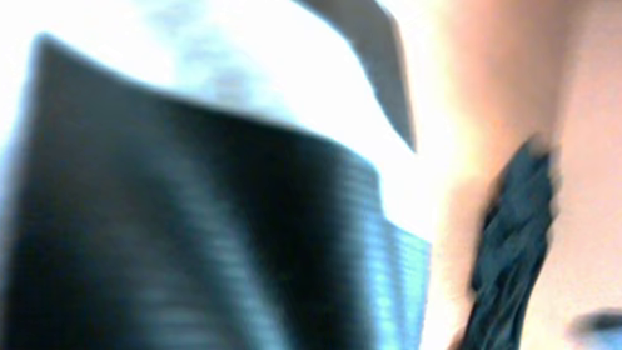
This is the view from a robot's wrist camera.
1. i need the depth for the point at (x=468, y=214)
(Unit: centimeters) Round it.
I'd estimate 58 cm.
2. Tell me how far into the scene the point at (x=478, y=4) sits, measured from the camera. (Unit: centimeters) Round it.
Maybe 52 cm.
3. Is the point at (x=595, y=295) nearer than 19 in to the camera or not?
No
